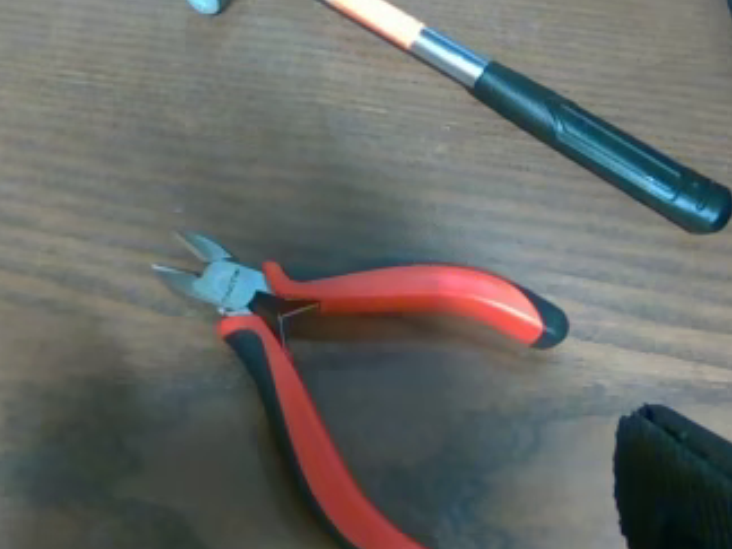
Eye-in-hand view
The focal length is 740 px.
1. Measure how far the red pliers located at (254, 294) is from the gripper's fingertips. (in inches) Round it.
4
